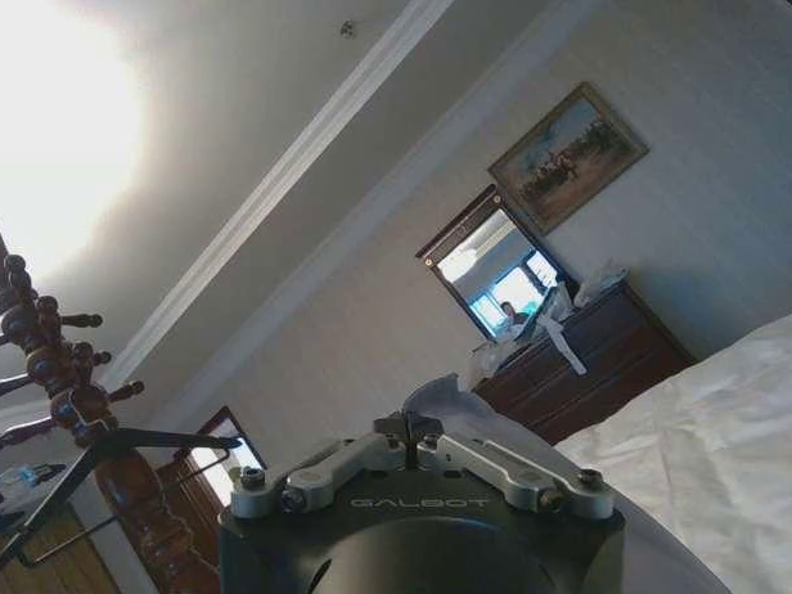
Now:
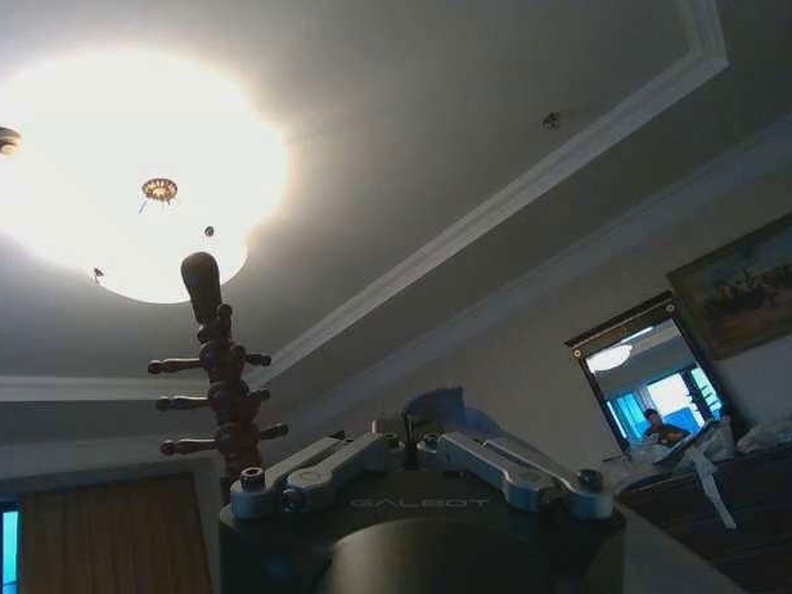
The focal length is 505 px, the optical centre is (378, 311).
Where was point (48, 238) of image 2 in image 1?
out of view
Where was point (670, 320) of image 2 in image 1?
[500, 211]
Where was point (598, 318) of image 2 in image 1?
[439, 224]
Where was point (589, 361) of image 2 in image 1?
[442, 269]
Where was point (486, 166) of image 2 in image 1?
[296, 89]
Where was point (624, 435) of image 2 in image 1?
[487, 327]
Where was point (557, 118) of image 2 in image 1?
[352, 27]
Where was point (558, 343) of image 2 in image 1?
[410, 257]
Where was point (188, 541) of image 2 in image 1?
[89, 573]
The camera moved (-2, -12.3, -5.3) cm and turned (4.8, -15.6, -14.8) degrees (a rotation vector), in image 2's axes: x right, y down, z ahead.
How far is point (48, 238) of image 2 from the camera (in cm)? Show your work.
Same point in image 1: out of view, so can't triangulate
Depth by eye ≈ 215.3 cm
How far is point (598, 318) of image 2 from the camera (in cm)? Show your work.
Same point in image 1: (439, 224)
Lens distortion: small
Without the rotation = (439, 224) rotated by (-4.8, 15.6, 14.8) degrees = (601, 300)
Parallax in y = 300 - 318 = -18 px
Pixels from centre = 300 - 311 = -11 px
Depth = (focal length × move down - pixels from centre × move ahead) / parallax = (505 × (-12.3) - (-11) × (-5.3)) / (-18) = (-6211.5 - 58.3) / (-18) = -6269.8 / (-18) = 348.3 cm
